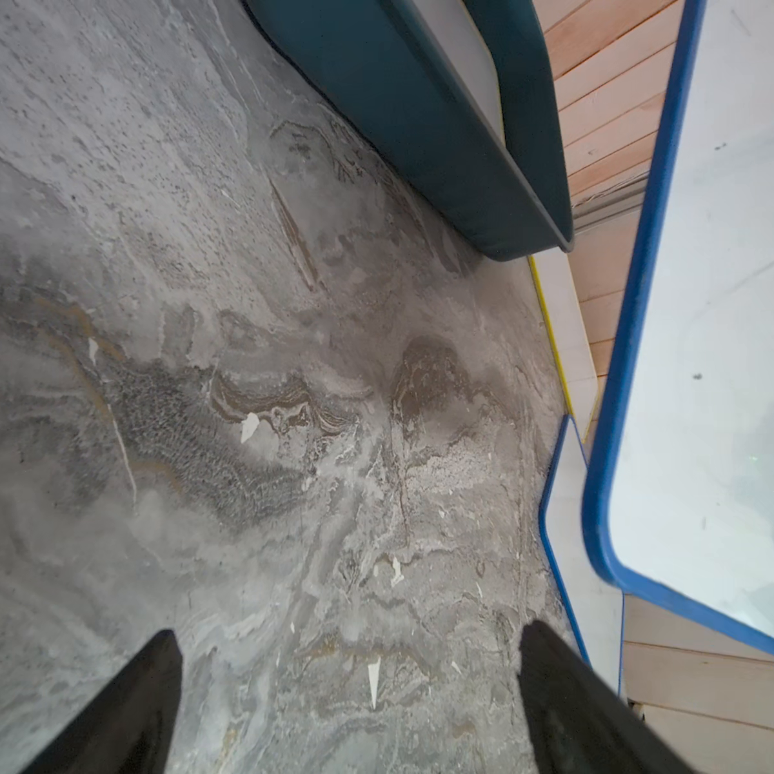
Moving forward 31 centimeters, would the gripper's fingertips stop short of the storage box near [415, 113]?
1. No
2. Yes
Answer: 1. No
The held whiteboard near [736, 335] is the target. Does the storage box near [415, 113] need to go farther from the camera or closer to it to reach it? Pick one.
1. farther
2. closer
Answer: 2. closer
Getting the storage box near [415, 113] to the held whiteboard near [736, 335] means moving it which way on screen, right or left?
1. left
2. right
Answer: 2. right
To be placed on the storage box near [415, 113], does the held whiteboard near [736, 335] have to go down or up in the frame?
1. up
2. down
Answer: 1. up
